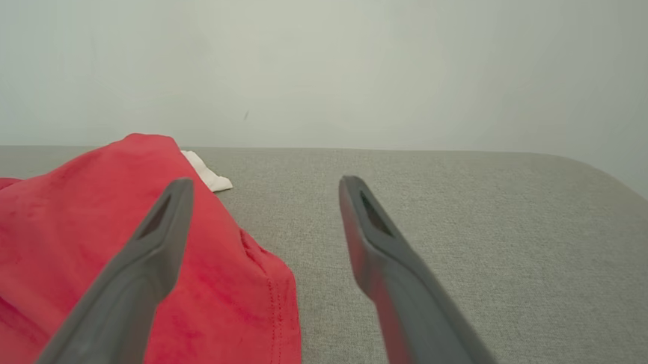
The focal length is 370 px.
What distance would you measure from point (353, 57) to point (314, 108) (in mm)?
105

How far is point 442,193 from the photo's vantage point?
39.4 cm

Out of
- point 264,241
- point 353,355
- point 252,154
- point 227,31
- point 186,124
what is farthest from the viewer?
point 186,124

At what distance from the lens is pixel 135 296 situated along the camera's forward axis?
71 mm

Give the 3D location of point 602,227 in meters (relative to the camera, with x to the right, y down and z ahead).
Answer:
(0.250, 0.041, 0.356)

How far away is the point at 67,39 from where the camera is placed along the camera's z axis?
0.61 m

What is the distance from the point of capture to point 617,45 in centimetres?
58.9

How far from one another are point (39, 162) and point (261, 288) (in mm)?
411

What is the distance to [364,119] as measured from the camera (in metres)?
0.65

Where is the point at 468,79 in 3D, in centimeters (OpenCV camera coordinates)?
(23.0, -16.5, 61.7)

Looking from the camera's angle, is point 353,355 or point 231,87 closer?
point 353,355

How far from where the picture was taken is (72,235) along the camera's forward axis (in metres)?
0.26

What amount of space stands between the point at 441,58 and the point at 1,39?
0.79 meters

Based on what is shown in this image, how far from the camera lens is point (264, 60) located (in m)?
0.61

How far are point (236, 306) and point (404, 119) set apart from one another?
1.617ft

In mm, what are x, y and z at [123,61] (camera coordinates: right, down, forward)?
(-359, -218, 619)

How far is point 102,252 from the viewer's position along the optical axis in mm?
246

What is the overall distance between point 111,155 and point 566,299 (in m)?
0.41

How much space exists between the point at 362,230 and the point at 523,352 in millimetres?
202

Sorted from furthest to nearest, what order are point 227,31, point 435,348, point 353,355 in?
1. point 227,31
2. point 353,355
3. point 435,348

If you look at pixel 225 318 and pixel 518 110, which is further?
pixel 518 110

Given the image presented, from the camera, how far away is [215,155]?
1.578 feet

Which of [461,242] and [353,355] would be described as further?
[461,242]
